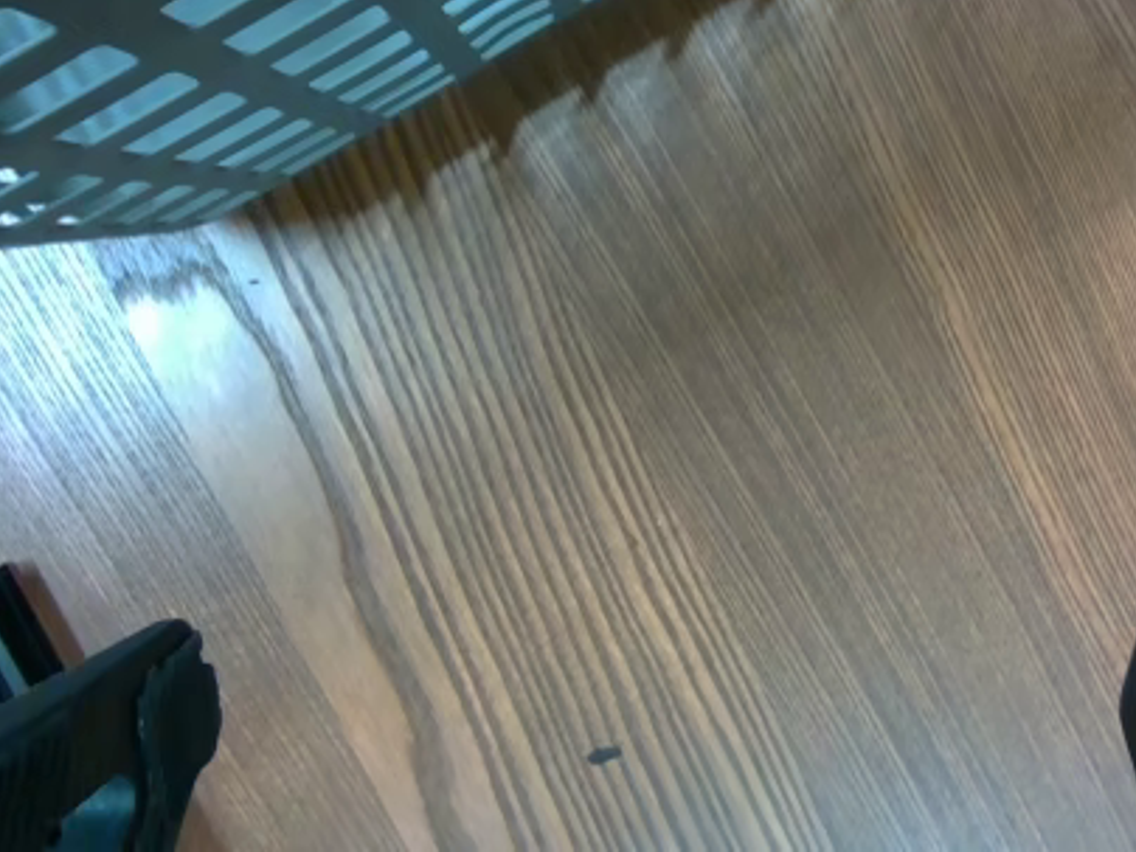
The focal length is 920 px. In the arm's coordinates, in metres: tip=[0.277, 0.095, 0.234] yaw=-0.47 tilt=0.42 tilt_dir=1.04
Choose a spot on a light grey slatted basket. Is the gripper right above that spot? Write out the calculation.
Light grey slatted basket: at (102, 23)
Where the gripper would land: (650, 417)
Offset right in the image ≈ -0.085 m
Offset up in the image ≈ 0.081 m
Image right, in the arm's axes = (cos(yaw), sin(yaw)) = (cos(-0.47), sin(-0.47)) = (0.892, -0.453)
Image up, in the arm's axes = (-sin(yaw), cos(yaw)) = (0.453, 0.892)
Move = offset right * image right + offset up * image up = -0.085 * (0.892, -0.453) + 0.081 * (0.453, 0.892) = (-0.039, 0.111) m
Target = tip + move = (0.277, 0.095) + (-0.039, 0.111) = (0.238, 0.206) m
Length of the move = sqrt((-0.039)^2 + 0.111^2) = 0.118 m
Lined up (within 0.02 m)? 0.118 >= 0.02, so no
